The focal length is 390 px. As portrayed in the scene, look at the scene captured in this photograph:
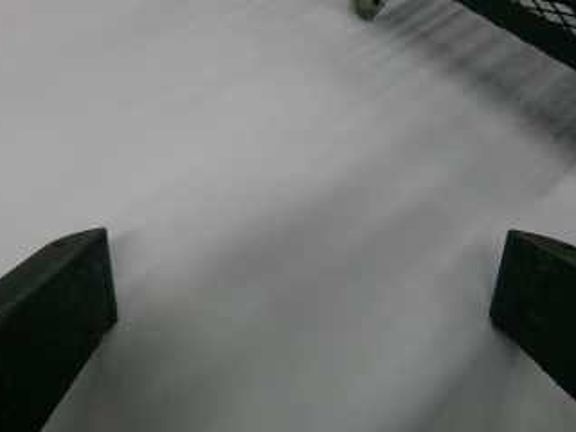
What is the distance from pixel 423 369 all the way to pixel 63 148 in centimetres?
16.2

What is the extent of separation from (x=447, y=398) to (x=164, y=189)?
0.121 meters

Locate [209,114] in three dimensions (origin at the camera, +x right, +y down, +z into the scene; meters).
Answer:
(-0.034, -0.044, 0.169)

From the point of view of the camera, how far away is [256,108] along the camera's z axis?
0.562 feet

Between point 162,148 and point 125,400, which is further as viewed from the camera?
point 162,148

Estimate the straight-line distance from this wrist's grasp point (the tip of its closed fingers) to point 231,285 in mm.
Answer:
35

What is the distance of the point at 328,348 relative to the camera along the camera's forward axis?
0.410 feet

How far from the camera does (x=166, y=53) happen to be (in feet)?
0.608

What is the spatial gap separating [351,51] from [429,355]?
0.139m

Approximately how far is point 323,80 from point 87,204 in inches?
4.52

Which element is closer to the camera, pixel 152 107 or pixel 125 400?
pixel 125 400

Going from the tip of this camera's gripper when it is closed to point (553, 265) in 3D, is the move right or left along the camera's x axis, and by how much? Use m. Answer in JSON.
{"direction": "right", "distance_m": 0.053}

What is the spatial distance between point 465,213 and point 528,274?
0.060 metres

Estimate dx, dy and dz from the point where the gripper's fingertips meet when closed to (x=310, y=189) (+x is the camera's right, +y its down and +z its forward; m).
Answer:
(0.005, -0.018, 0.039)

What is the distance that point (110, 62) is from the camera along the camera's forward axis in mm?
183

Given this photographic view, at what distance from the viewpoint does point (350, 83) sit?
179 mm

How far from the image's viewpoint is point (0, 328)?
0.172ft

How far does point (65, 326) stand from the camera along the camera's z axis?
2.74 inches

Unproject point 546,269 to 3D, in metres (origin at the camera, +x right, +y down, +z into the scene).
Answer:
(0.056, 0.012, 0.088)

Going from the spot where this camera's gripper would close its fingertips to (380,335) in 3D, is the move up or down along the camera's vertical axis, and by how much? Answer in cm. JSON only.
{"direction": "down", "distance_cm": 3.1}

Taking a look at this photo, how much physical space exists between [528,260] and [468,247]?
0.052 m

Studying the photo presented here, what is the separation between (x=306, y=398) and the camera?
0.118 meters

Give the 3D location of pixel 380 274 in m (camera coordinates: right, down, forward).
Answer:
(0.032, 0.020, 0.138)

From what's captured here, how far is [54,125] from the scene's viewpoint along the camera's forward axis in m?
0.166
